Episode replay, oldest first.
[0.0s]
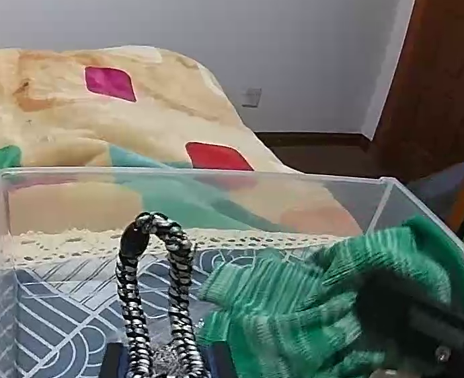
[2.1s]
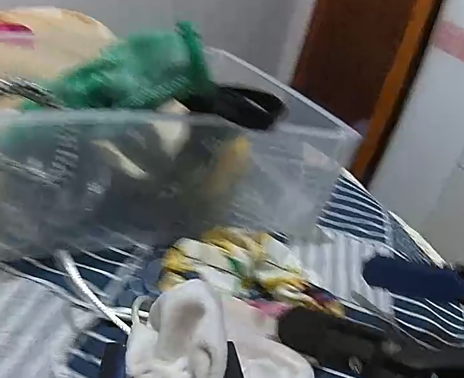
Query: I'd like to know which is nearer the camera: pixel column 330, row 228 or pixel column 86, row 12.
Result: pixel column 330, row 228
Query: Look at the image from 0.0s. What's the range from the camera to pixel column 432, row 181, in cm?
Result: 168.5
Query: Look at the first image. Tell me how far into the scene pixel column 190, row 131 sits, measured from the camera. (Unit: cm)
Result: 62.1
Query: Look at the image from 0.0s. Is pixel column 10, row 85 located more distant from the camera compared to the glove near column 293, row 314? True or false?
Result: True.
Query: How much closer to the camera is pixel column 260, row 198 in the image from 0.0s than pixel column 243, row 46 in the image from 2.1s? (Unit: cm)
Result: 190.5
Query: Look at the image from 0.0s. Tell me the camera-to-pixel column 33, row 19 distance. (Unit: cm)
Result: 121.2
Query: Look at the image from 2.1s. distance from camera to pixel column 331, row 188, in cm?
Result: 25.6
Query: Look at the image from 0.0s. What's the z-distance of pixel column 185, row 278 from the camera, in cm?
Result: 12.3
